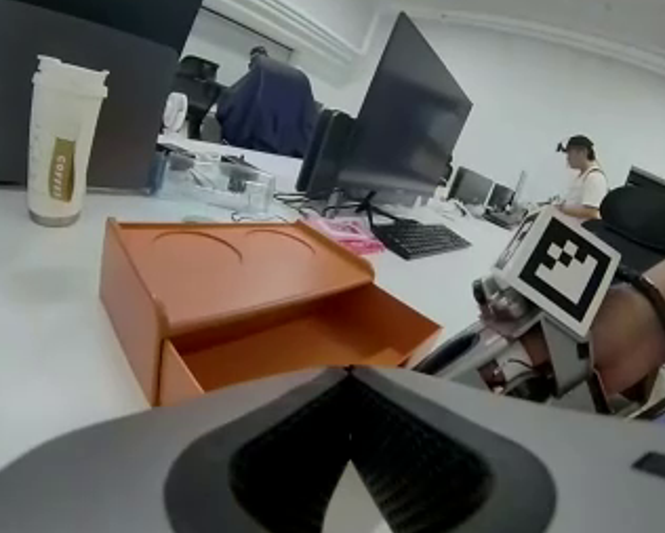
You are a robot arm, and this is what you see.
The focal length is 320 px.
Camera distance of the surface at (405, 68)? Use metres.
Around 0.569 metres
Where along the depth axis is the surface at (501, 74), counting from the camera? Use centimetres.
Around 298.4 centimetres
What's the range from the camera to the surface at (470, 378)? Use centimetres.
Around 20.6 centimetres
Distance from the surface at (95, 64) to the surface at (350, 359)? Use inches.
Around 20.3 inches
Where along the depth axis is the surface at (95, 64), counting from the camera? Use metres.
Around 0.335 metres
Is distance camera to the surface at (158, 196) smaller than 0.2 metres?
No
